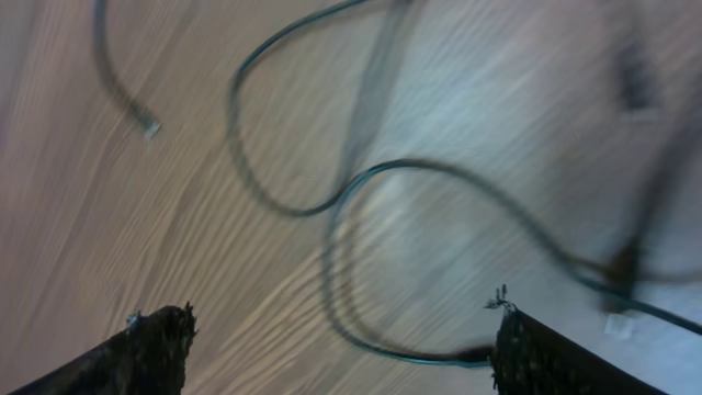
[INFO] distance from camera to the point at <71, 345>: 421 mm
[INFO] the point at <679, 35> observed depth: 170 mm
[INFO] more distant: the point at <225, 328> or the point at <486, 61>: The point at <225, 328>
[INFO] closer: the point at <395, 93> or the point at <251, 61>: The point at <395, 93>
[INFO] the point at <304, 94> distance to camera: 253 mm
[INFO] d(the point at <395, 93>, the point at <304, 94>): 67 mm
